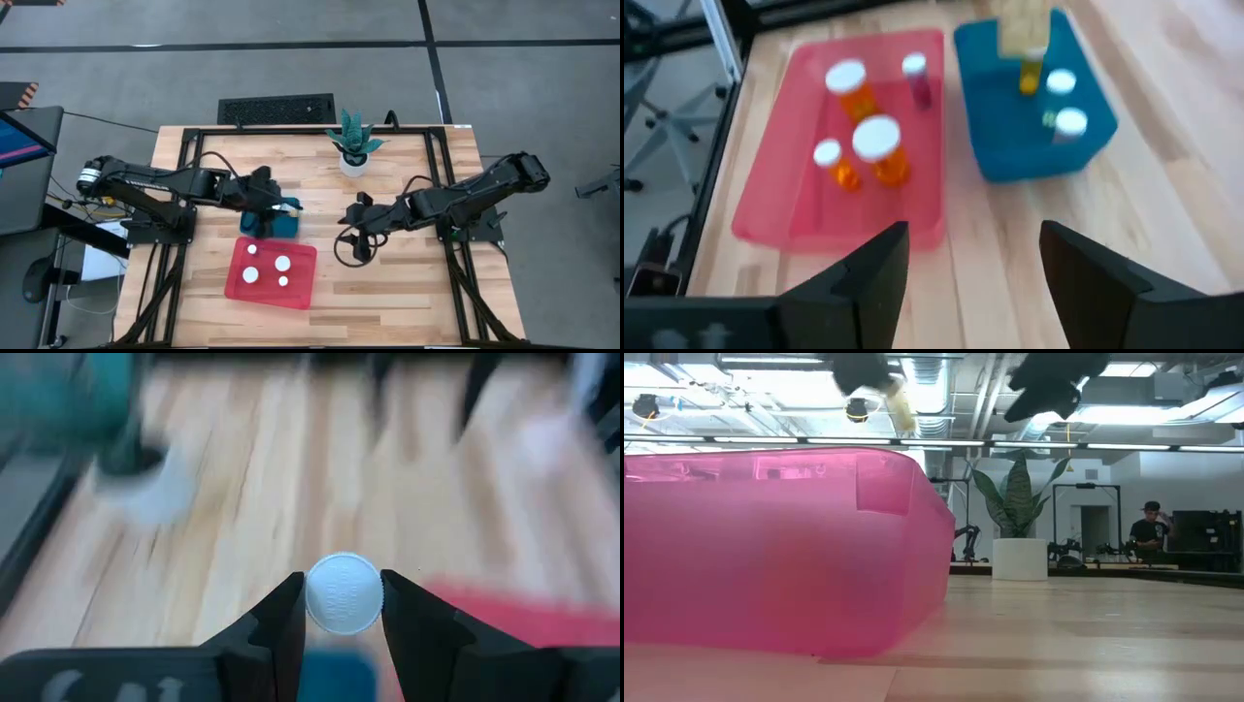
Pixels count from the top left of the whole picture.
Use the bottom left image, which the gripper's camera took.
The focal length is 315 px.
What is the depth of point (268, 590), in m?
0.356
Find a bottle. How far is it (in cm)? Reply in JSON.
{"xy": [343, 593], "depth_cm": 10.2}
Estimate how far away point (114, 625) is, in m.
0.342
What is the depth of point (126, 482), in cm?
34.8
